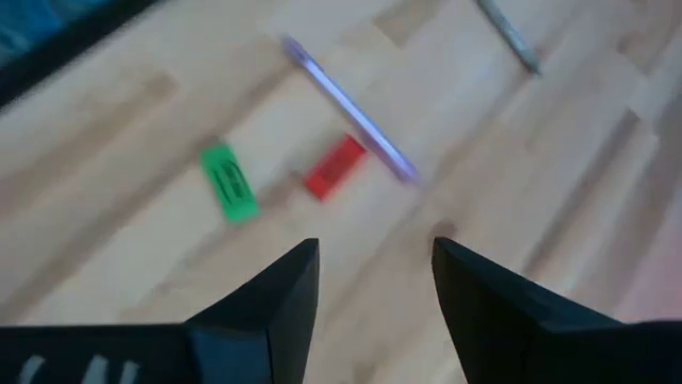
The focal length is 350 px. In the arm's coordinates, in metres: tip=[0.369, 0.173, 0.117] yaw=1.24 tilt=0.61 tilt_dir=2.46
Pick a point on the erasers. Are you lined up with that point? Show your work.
Erasers: pixel (335, 168)
Spot straight below the gripper: (320, 259)
Gap right in the picture ≈ 0.009 m
Gap up in the picture ≈ 0.061 m
Picture right, in the arm's axes = (cos(yaw), sin(yaw)) = (cos(1.24), sin(1.24)) = (0.325, 0.946)
Picture up, in the arm's axes = (-sin(yaw), cos(yaw)) = (-0.946, 0.325)
Move = gap right · picture right + gap up · picture up = 0.009 · (0.325, 0.946) + 0.061 · (-0.946, 0.325) = (-0.055, 0.028) m
New position = tip + move = (0.369, 0.173) + (-0.055, 0.028) = (0.314, 0.201) m
Distance to move = √((-0.055)² + 0.028²) = 0.062 m
Lined up (within 0.02 m)? 0.062 ≥ 0.02, so no
